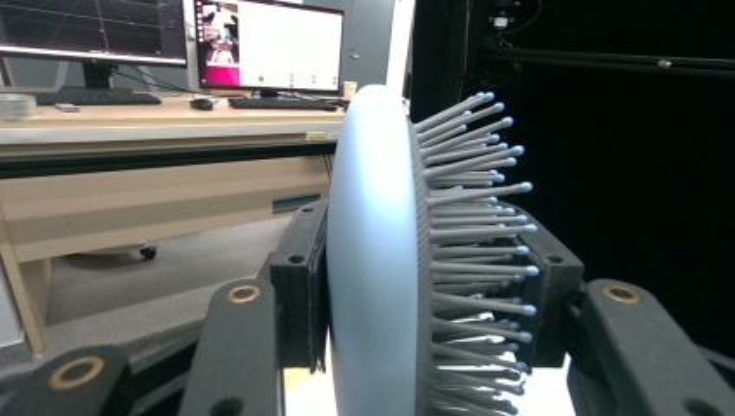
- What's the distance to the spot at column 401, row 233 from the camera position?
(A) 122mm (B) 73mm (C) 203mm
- B
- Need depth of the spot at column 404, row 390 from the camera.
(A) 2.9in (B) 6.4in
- A
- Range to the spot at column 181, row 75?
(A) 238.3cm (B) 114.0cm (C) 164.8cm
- C
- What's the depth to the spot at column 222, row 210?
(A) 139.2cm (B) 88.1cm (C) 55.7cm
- A
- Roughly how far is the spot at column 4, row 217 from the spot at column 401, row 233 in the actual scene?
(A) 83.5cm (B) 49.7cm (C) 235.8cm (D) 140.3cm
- D
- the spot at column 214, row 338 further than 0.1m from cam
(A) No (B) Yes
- A
